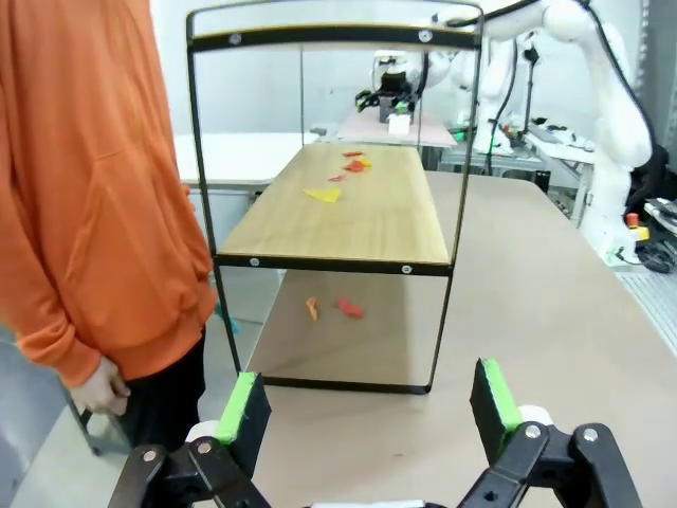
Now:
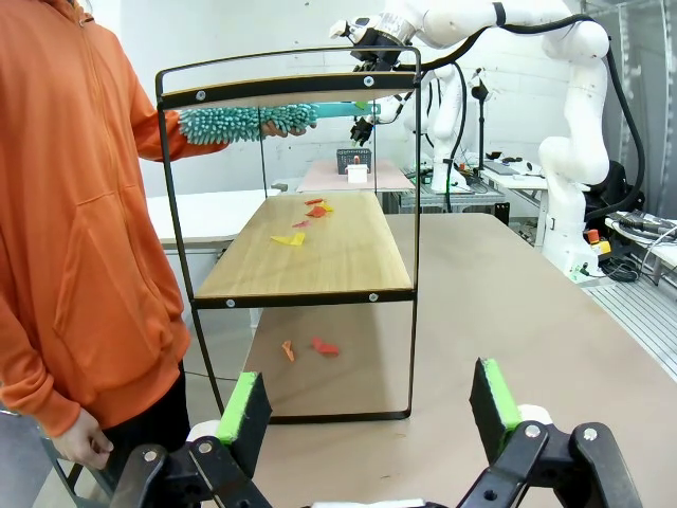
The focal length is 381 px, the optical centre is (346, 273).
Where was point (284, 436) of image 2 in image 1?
[299, 400]
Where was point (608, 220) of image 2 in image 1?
[648, 206]
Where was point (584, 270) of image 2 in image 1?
[619, 254]
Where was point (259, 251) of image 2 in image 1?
[290, 205]
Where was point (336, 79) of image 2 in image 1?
[388, 31]
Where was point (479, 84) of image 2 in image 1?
[531, 47]
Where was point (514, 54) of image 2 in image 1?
[568, 22]
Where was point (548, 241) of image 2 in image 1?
[586, 219]
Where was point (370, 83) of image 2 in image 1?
[426, 38]
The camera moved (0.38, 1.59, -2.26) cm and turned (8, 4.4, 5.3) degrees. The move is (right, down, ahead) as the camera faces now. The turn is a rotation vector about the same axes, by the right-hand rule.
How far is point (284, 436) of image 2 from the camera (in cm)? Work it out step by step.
Same point in image 1: (299, 400)
Lens distortion: too large to triangulate
Depth ≈ 37.8 cm
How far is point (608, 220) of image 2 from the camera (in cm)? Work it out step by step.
Same point in image 1: (648, 206)
Lens distortion: too large to triangulate
Depth ≈ 116.1 cm
